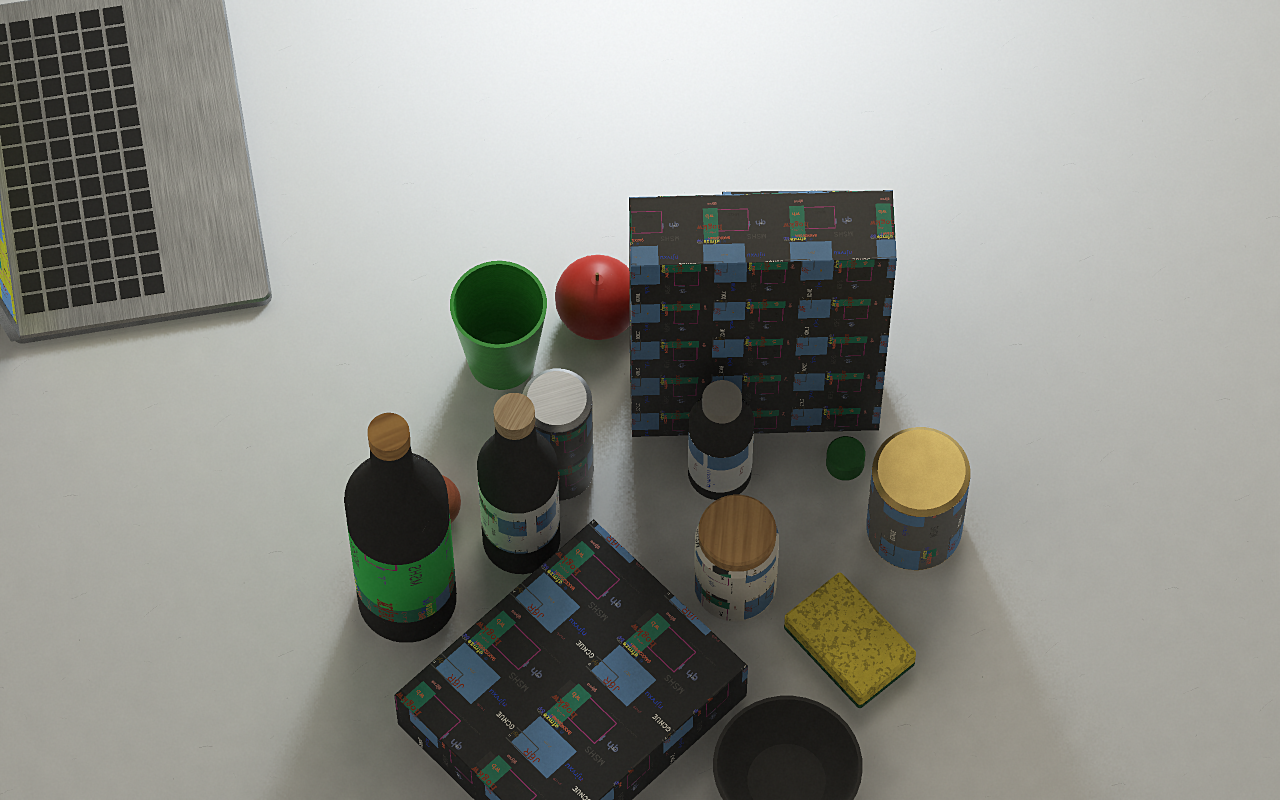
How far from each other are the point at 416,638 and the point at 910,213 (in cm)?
53.3

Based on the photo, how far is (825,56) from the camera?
12.791ft

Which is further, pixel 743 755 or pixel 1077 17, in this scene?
pixel 1077 17

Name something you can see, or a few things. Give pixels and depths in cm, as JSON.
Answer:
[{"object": "can", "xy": [917, 498], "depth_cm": 361.2}, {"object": "box", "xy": [573, 683], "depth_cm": 360.0}]

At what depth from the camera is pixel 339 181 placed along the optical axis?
385.0 centimetres

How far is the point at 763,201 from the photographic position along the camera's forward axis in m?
3.51

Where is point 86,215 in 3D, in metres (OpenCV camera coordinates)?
(-0.438, -0.146, 3.823)

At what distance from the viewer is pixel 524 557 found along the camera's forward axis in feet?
12.06

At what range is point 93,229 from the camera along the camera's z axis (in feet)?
12.53

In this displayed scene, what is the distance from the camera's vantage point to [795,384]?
3.68m

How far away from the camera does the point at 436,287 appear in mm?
3810

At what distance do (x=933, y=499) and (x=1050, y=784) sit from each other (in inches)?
9.19

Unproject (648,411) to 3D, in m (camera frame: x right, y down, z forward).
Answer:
(0.007, 0.009, 3.712)

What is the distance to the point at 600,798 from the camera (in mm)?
3561

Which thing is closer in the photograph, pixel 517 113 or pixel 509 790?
pixel 509 790

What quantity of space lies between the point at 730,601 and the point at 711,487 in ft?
0.35

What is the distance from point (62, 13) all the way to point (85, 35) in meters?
0.03
